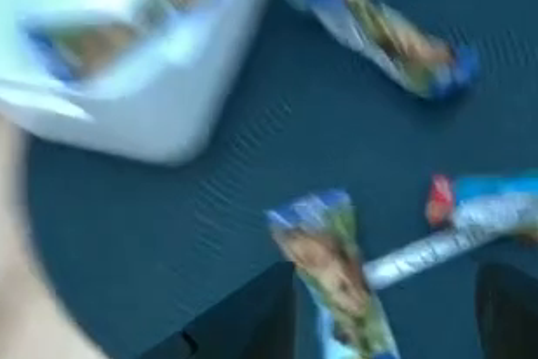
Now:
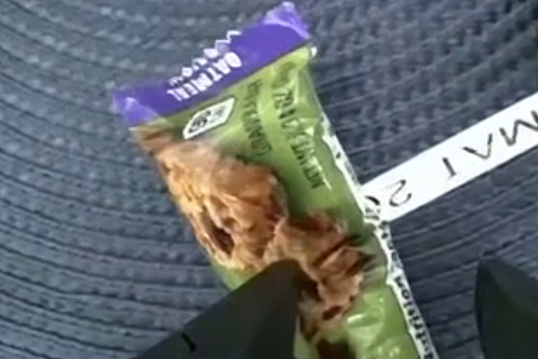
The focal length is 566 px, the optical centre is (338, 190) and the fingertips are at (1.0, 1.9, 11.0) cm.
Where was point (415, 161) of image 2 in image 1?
[385, 261]
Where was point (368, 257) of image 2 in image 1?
[368, 290]
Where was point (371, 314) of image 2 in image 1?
[365, 309]
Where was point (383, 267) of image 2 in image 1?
[374, 298]
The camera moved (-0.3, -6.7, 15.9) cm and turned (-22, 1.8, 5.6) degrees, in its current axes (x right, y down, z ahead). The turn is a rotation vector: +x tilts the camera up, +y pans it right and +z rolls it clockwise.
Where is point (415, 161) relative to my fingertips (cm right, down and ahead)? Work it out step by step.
In image 1: (385, 261)
Lens distortion: small
With the camera's turn undone = (385, 261) rotated by (22, -1.8, -5.6) degrees = (364, 36)
Parallax in y = 36 - 161 = -125 px
Pixels from centre = 36 - 190 = -154 px
Depth = (focal length × move down - pixels from centre × move ahead) / parallax = (566 × (-6.7) - (-154) × 15.9) / (-125) = (-3792.2 - (-2448.6)) / (-125) = -1343.6 / (-125) = 10.7 cm
Right of the camera = (x - centre x) × depth / focal length = (415 - 338) × 10.7 / 566 = 1.5 cm
Down from the camera = (y - centre y) × depth / focal length = (161 - 190) × 10.7 / 566 = -0.5 cm
From the fingertips = (right, down, depth) - fingertips = (1.5, -0.5, 10.7) - (1.0, 1.9, 11.0) = (0.5, -2.4, -0.3) cm
Would the fingertips close on that exact spot? no
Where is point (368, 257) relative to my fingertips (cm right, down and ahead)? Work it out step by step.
In image 1: (368, 290)
Lens distortion: small
With the camera's turn undone = (368, 290) rotated by (22, -1.8, -5.6) degrees = (349, 68)
Parallax in y = 68 - 257 = -189 px
Pixels from centre = 68 - 190 = -122 px
Depth = (focal length × move down - pixels from centre × move ahead) / parallax = (566 × (-6.7) - (-122) × 15.9) / (-189) = (-3792.2 - (-1939.8)) / (-189) = -1852.4 / (-189) = 9.8 cm
Right of the camera = (x - centre x) × depth / focal length = (368 - 338) × 9.8 / 566 = 0.5 cm
Down from the camera = (y - centre y) × depth / focal length = (257 - 190) × 9.8 / 566 = 1.2 cm
From the fingertips = (right, down, depth) - fingertips = (0.5, 1.2, 9.8) - (1.0, 1.9, 11.0) = (-0.5, -0.7, -1.2) cm
Would the fingertips close on that exact spot? maybe
